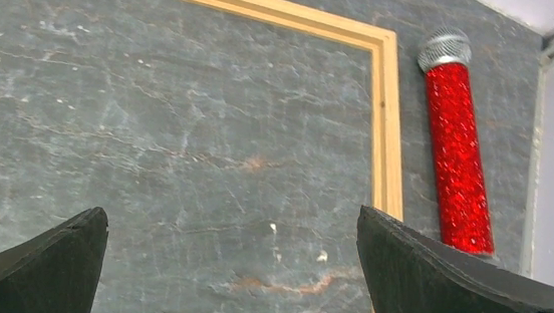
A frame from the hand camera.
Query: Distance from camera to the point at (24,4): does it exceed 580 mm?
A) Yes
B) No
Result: B)
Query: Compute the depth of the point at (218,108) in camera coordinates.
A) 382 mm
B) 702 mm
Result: A)
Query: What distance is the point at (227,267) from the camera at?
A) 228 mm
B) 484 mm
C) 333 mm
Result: C)
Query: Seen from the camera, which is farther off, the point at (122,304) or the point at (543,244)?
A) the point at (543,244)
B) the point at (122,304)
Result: A)
